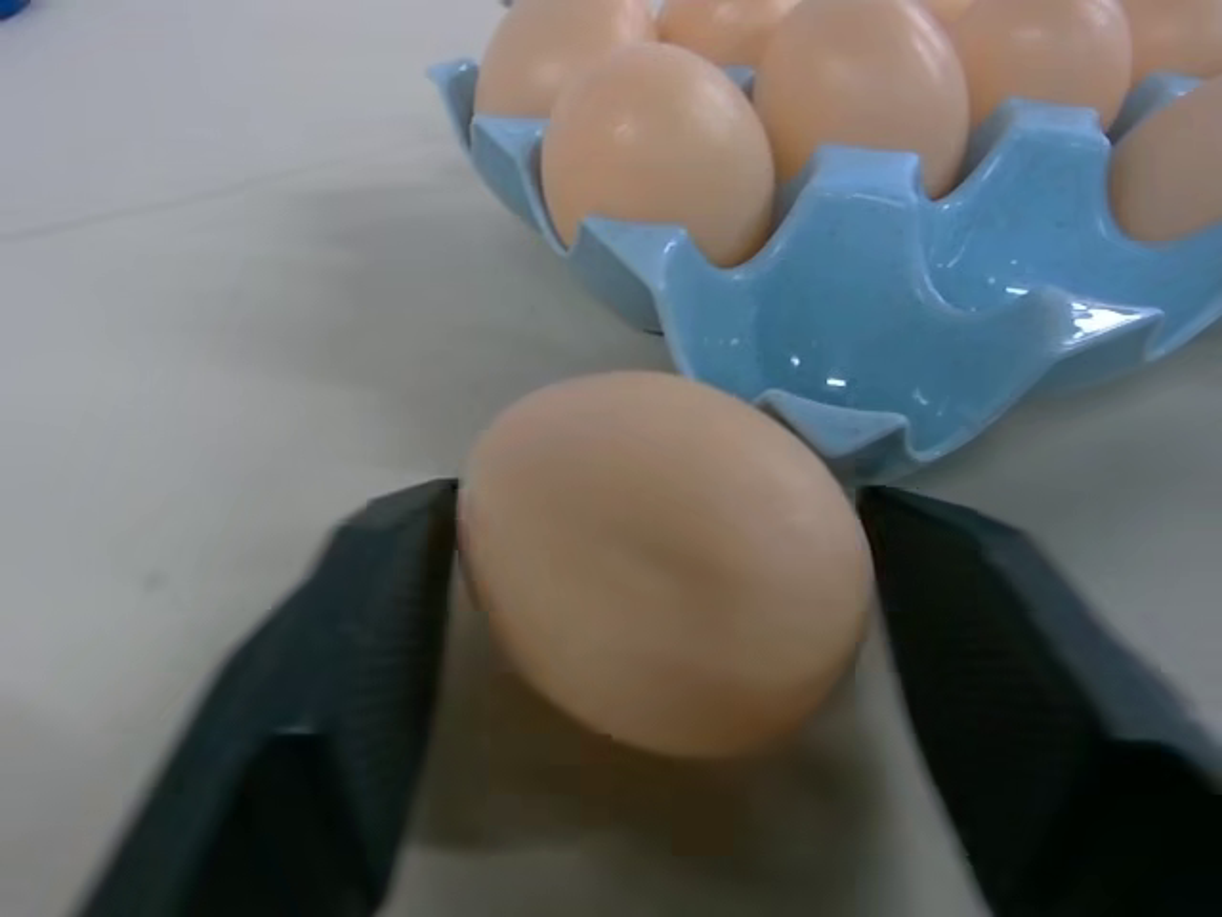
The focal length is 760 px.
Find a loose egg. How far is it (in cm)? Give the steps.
Position in the image: (657, 556)
Edges: (475, 444), (841, 673)
Apparent size = √((841 - 475)² + (673 - 444)²) = 432 px
Physical size ≈ 4.7 cm
Distance from the camera = focal length × physical size / apparent size = 760 × 4.7 / 432 = 8.3 cm
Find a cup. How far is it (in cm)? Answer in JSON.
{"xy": [863, 369], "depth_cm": 11.8}
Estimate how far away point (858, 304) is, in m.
0.119
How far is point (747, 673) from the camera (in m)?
0.073
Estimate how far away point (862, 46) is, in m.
0.128
